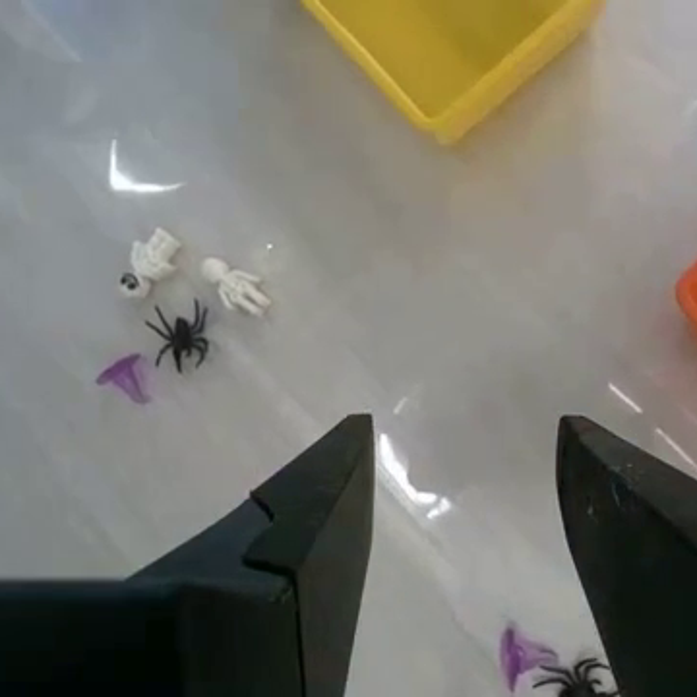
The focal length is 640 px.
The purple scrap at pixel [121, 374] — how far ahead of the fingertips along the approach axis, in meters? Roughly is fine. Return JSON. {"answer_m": 0.18}
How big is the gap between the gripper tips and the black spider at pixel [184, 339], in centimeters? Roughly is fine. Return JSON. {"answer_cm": 22}
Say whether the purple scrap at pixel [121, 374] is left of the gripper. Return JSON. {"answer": true}
